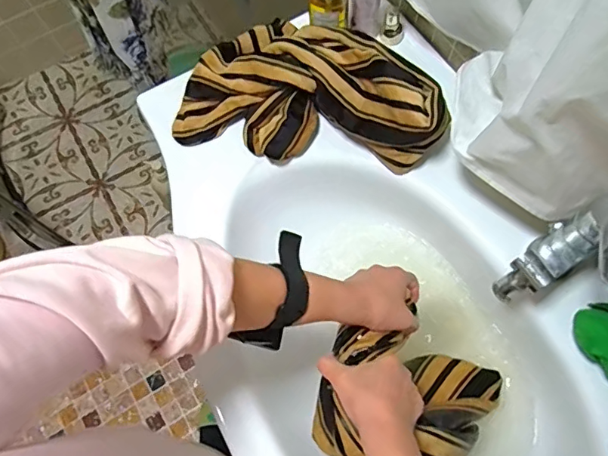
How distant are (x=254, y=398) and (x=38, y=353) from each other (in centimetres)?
35.4

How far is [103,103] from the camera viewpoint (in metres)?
1.94

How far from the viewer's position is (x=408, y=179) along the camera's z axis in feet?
2.32

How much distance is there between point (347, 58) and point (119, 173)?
1344mm

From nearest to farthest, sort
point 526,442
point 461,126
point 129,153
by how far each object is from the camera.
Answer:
point 461,126
point 526,442
point 129,153

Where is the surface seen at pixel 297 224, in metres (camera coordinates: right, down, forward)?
(-0.009, -0.005, 0.719)

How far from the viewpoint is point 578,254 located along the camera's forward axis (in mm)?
528

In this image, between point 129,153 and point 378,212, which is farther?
point 129,153

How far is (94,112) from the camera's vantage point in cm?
192.1

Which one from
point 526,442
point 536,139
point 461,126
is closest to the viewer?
point 536,139

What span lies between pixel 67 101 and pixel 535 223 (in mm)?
1885

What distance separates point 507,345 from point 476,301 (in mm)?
72

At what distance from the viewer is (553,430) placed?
61.9 centimetres

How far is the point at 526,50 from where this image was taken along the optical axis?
44.6cm

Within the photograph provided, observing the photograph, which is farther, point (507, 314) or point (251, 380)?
point (507, 314)

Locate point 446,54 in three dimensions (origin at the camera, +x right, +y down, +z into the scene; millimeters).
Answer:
(209, -254, 719)

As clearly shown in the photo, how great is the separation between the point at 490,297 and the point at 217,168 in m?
0.45

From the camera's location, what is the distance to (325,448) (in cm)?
52.0

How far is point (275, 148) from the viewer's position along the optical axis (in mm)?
665

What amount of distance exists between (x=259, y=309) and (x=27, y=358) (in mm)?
187

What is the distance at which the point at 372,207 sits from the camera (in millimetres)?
730

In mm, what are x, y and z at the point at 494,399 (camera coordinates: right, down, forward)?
(253, 229, 653)

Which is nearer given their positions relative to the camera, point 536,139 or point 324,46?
point 536,139
